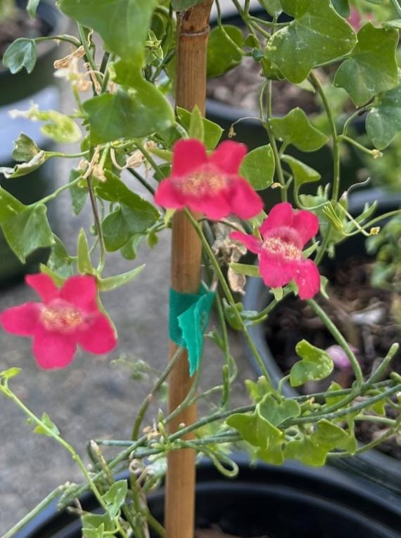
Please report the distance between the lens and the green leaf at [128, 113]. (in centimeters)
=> 27.2cm
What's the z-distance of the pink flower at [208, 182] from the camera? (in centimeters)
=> 27.2cm
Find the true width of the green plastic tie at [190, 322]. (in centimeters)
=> 1.3cm
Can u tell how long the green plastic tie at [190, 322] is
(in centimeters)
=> 2.6cm
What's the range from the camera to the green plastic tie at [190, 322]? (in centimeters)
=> 35.2cm
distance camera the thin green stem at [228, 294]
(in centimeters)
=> 32.9cm
